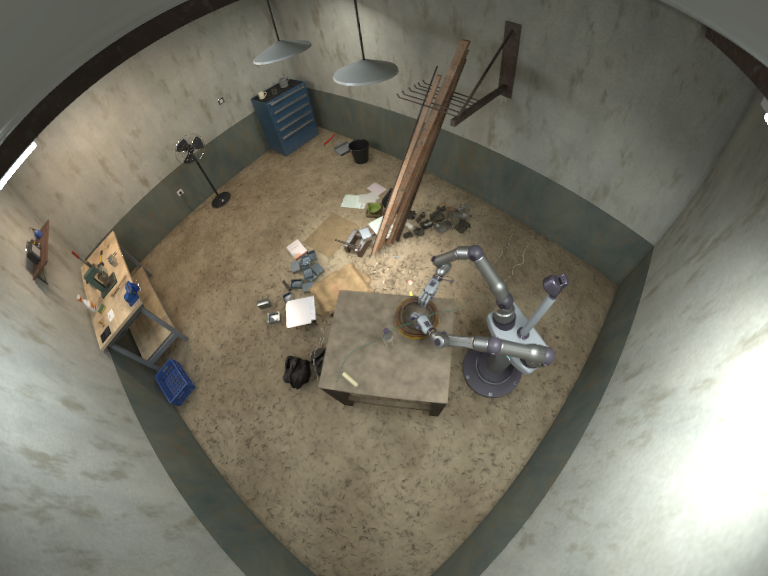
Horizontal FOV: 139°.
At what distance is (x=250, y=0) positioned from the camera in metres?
2.621

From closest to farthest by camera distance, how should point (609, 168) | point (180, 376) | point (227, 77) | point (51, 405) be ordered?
point (51, 405), point (609, 168), point (180, 376), point (227, 77)

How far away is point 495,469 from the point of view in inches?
85.60

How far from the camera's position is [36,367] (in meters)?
1.074

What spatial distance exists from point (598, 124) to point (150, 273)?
17.283ft

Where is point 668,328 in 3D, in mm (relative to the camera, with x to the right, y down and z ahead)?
(1612, 229, 1271)

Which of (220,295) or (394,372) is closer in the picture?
(394,372)

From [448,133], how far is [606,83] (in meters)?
1.817

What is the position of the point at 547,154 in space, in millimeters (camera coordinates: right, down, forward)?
(1504, -1228, 2465)

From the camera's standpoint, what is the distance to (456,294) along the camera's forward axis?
2.987 m

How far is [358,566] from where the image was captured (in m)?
1.859

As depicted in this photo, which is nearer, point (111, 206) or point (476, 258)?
point (476, 258)

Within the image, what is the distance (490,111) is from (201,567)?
412.7 cm

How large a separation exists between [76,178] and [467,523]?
534.9cm

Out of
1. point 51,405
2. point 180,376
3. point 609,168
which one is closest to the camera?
point 51,405

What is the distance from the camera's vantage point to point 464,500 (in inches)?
81.94

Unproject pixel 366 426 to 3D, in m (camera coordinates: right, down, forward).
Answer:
(-0.146, 1.156, 2.468)

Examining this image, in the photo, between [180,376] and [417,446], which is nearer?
[417,446]

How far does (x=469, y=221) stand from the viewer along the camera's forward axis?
3.404 meters

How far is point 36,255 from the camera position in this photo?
152.0 cm

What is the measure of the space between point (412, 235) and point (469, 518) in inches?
109.75

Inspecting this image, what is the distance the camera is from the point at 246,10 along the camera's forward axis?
8.842 ft

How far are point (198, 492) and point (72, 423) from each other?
1.091 metres
